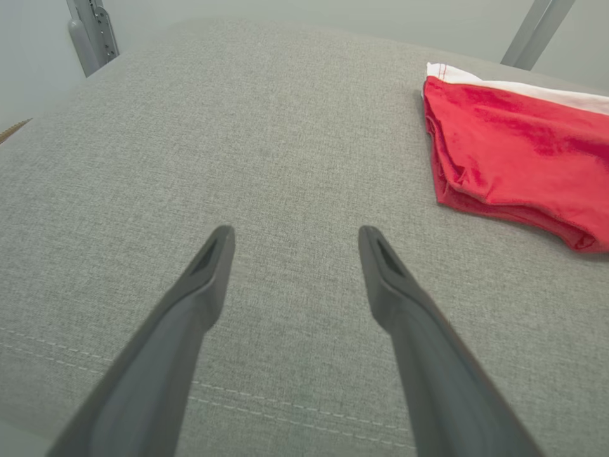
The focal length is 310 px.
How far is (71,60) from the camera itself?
2.055 feet

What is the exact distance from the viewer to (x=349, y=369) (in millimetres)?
159

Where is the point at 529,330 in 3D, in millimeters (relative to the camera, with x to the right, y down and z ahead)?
(124, 56, 176)

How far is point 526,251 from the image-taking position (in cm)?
20.1

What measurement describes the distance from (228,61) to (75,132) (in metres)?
0.163

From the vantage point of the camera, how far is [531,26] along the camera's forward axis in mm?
625

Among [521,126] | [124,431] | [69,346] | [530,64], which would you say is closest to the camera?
[124,431]

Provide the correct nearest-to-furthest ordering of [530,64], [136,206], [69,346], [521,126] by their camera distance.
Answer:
[69,346]
[136,206]
[521,126]
[530,64]

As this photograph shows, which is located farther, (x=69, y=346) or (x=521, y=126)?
(x=521, y=126)

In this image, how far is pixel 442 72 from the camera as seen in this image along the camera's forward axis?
0.900ft

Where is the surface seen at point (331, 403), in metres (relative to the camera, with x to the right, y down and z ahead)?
(0.013, 0.086, 0.155)

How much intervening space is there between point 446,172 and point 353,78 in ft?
0.505

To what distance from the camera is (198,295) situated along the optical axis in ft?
0.250

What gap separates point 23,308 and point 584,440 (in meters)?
0.299

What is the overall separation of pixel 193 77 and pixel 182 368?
283mm

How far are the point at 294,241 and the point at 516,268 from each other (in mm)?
136

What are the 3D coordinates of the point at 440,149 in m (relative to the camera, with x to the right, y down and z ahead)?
(0.099, -0.058, 0.228)

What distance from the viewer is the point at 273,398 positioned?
0.154m

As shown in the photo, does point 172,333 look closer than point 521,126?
Yes

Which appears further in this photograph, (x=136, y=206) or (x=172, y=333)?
(x=136, y=206)

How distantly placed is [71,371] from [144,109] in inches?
7.66

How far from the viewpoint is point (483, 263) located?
0.633 ft

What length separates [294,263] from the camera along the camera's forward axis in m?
0.179
